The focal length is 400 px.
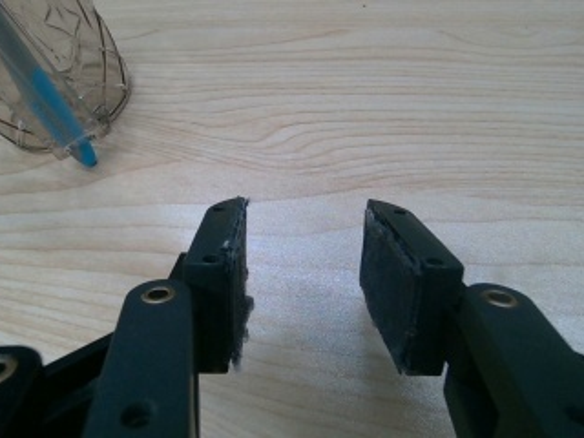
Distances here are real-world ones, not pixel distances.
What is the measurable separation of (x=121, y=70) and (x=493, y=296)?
191mm

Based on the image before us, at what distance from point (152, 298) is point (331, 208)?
0.084 m

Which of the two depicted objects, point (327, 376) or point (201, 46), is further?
point (201, 46)

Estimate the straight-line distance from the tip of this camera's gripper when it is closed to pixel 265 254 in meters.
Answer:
0.028

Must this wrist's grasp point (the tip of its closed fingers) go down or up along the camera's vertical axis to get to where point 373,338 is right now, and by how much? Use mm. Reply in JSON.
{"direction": "down", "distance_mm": 28}

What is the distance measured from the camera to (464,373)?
7.1 cm

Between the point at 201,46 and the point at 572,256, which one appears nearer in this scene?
the point at 572,256

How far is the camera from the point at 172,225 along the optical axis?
0.493ft

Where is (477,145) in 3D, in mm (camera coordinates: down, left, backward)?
(-27, -68, -150)

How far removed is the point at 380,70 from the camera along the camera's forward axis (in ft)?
0.596

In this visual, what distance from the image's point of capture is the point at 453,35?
18.7cm

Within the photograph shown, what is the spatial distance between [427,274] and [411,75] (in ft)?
0.425

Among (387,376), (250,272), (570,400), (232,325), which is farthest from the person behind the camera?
(250,272)

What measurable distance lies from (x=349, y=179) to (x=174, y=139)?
8.2cm

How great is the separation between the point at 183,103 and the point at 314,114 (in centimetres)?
6.6

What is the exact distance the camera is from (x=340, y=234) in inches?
5.40

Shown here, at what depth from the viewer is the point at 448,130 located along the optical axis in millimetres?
156

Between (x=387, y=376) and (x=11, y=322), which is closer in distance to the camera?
(x=387, y=376)

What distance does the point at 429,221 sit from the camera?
0.135m

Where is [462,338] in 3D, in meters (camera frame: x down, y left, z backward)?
(0.021, -0.030, -0.071)

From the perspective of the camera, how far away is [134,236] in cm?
15.0

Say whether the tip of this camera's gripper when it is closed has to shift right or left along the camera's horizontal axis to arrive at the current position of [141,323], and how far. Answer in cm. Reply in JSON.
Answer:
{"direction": "left", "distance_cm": 2.7}

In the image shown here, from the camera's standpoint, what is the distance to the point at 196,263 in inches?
2.90

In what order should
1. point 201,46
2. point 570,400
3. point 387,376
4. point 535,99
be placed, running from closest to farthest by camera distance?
point 570,400 → point 387,376 → point 535,99 → point 201,46

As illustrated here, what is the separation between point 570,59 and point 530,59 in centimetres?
1.4

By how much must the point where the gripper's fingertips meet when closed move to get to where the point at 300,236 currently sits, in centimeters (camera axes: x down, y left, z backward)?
(0.0, 0.1, -2.6)

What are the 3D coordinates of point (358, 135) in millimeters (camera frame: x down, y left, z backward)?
(-33, -27, -161)
